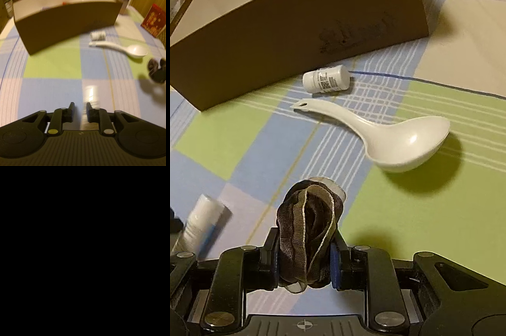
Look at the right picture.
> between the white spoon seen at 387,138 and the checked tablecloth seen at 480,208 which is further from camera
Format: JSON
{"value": "white spoon"}
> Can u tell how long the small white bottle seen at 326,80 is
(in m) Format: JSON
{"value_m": 0.054}
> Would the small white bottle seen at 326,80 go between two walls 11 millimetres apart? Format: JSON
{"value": false}
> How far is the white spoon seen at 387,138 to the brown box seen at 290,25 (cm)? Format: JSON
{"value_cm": 16.5}
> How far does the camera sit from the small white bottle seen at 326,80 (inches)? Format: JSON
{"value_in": 11.5}
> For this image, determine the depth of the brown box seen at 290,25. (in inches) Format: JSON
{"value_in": 11.3}
